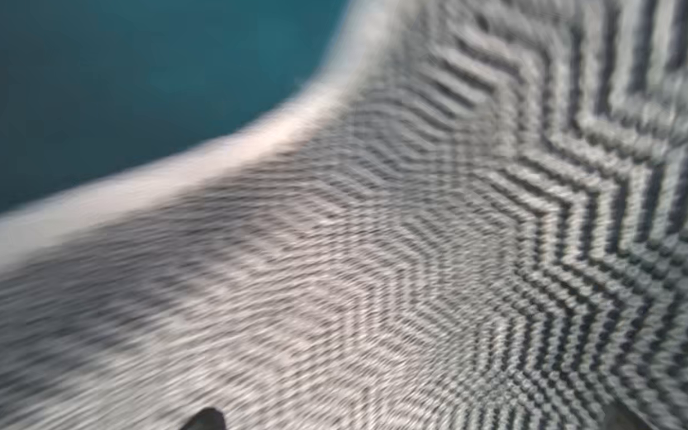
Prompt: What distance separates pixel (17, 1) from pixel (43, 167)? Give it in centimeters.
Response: Around 5.5 centimeters.

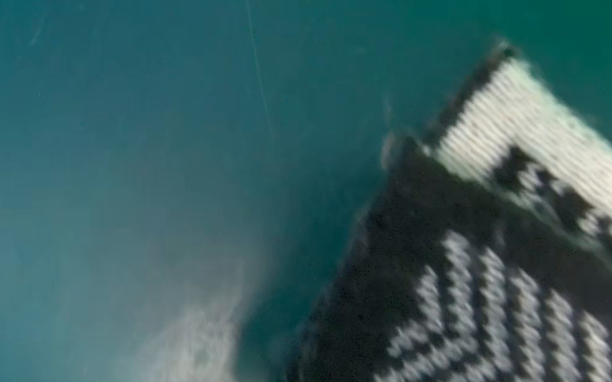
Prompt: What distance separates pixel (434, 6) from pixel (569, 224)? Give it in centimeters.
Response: Around 6.8 centimeters.

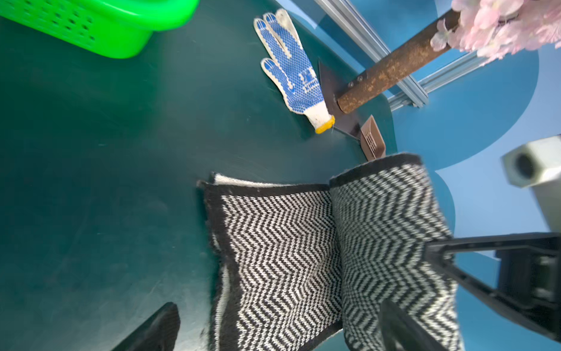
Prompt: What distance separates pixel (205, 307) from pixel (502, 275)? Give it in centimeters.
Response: Around 26.1 centimeters.

